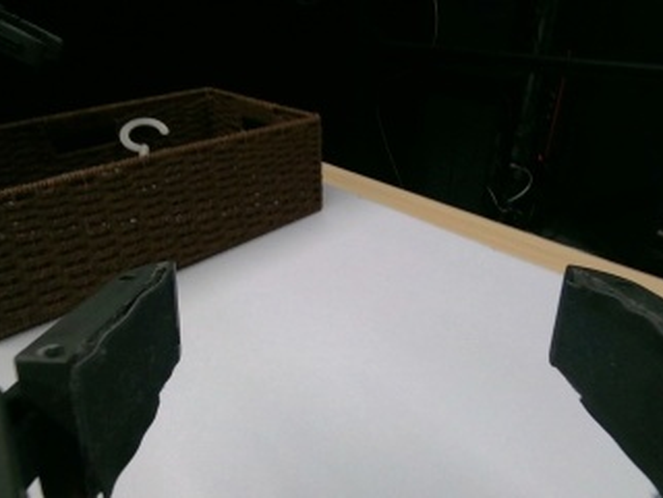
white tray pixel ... no white tray in view
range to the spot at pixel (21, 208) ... 35 centimeters
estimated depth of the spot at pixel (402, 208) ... 61 centimeters
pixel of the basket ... (139, 227)
